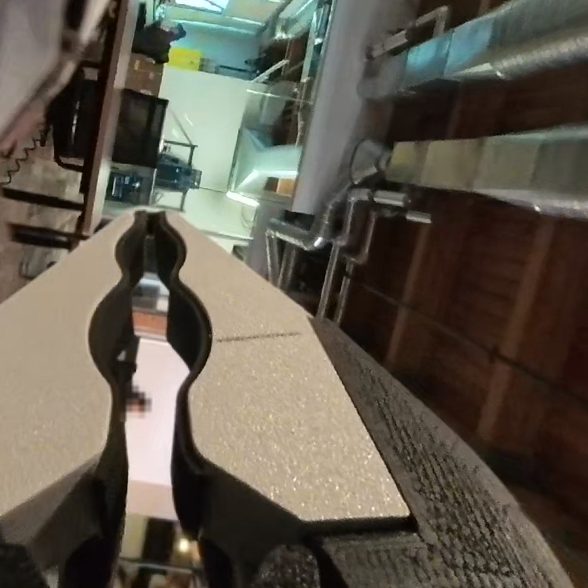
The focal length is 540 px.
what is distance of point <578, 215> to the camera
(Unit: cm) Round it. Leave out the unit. 297
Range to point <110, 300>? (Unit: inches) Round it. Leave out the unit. 4
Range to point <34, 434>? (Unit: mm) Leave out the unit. 69
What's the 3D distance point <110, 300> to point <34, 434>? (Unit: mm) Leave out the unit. 32
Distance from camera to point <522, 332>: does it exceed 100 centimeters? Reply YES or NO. YES
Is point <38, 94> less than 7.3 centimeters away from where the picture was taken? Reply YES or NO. NO
